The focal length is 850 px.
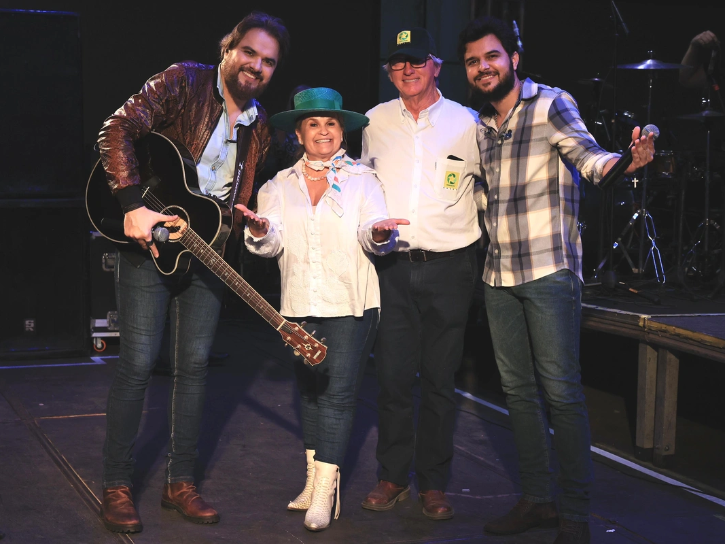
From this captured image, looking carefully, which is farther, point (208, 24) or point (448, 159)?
point (208, 24)

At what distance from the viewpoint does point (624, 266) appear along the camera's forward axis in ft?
30.8

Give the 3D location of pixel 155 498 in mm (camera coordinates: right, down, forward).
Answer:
(-867, 948, 3557)

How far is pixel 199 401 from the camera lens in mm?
3363

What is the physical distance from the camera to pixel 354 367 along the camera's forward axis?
330 centimetres

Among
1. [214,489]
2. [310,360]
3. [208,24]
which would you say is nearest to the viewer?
[310,360]

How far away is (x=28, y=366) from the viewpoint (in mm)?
6261

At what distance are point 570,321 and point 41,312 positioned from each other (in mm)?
4652

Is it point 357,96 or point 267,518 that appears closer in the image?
point 267,518

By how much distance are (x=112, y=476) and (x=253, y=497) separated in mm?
644

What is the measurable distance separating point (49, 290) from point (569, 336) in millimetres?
4627

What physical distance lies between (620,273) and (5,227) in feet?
20.1

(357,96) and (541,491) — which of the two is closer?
(541,491)

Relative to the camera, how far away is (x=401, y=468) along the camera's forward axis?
359 cm

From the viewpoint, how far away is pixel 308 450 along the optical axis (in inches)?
136

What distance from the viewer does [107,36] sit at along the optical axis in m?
8.81

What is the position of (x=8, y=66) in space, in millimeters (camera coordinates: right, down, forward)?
(-2631, -1522, 6302)

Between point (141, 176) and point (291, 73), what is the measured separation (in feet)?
21.5

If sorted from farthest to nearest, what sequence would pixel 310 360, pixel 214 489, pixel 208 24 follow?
pixel 208 24 → pixel 214 489 → pixel 310 360

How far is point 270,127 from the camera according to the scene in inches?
136

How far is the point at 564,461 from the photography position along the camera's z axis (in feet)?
10.3

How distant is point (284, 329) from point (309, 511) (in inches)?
29.9

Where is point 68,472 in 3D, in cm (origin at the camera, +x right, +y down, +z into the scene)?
(-134, 91, 388)
